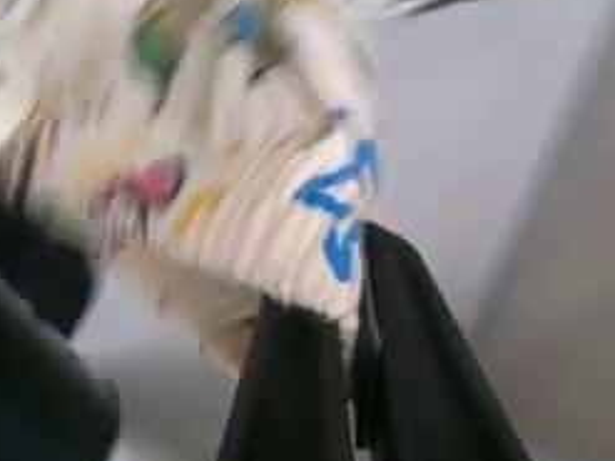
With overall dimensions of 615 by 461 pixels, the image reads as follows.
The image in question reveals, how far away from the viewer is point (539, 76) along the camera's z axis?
129.6 cm

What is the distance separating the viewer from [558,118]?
4.306 ft

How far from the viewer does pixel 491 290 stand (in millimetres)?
1218

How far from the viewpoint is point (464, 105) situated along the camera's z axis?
1.199 m

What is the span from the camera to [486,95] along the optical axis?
4.029ft

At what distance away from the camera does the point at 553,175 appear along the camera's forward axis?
125.7 centimetres

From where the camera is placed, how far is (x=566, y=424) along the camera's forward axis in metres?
1.032

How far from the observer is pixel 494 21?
1215 mm

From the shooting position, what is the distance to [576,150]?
125.6cm
